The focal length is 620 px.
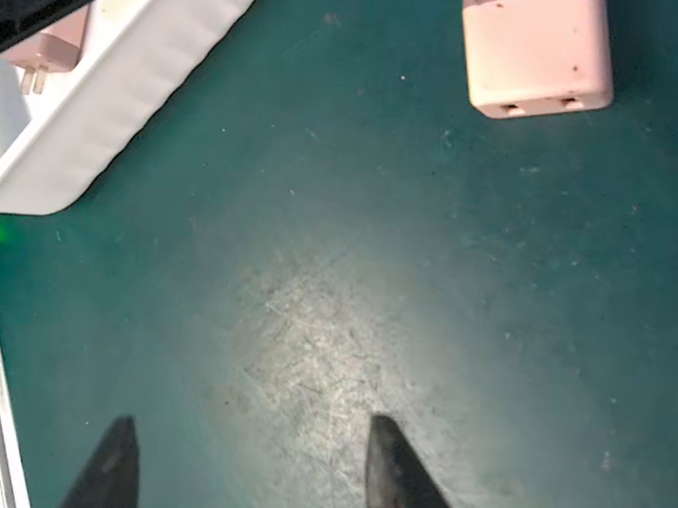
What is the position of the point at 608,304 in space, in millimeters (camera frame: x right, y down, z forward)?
(80, 11, 215)

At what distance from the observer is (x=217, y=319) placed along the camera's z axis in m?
0.279

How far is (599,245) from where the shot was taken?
8.51 inches

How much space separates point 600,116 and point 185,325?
0.185 m

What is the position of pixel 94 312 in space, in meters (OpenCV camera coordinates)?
(-0.126, 0.027, 0.314)

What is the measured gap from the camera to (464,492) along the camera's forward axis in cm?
23.0

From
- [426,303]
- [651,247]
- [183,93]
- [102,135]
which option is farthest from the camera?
[183,93]

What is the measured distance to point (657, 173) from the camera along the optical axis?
8.27 inches

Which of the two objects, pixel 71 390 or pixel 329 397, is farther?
pixel 71 390

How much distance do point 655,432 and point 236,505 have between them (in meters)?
0.150

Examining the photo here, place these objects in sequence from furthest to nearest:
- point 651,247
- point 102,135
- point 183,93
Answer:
point 183,93 → point 102,135 → point 651,247

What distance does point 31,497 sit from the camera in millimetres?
321

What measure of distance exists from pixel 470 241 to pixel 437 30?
3.03 inches

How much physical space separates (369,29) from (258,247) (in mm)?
99

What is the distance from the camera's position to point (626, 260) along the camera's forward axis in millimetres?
213

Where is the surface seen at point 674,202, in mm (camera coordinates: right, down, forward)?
(99, -17, 208)

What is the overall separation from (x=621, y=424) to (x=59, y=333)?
10.00 inches

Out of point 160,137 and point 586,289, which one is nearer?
point 586,289

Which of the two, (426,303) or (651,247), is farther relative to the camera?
(426,303)

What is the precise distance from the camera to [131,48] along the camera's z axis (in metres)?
0.241

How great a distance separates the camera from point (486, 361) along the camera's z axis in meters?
0.230

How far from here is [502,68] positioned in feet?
0.684

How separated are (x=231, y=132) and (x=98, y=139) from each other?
6.4 centimetres
